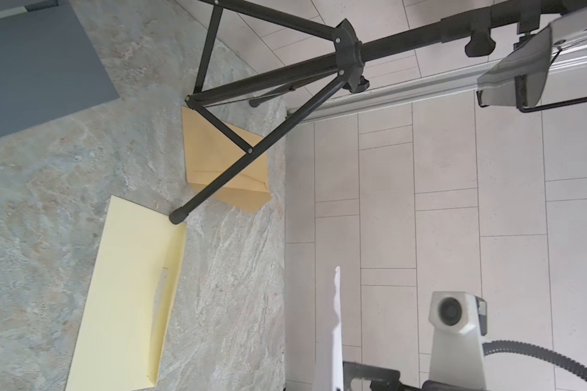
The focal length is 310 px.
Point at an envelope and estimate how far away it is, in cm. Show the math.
Location: (130, 297)
Edges: (86, 298), (168, 317)
Span in the image = √((168 - 86)² + (317 - 298)²) = 84 px
Physical span ≈ 10.6 cm
Depth = focal length × physical span / span in the image = 310 × 10.6 / 84 = 39.1 cm
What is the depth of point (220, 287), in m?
0.537
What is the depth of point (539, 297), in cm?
58.6
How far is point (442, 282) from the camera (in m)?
0.658
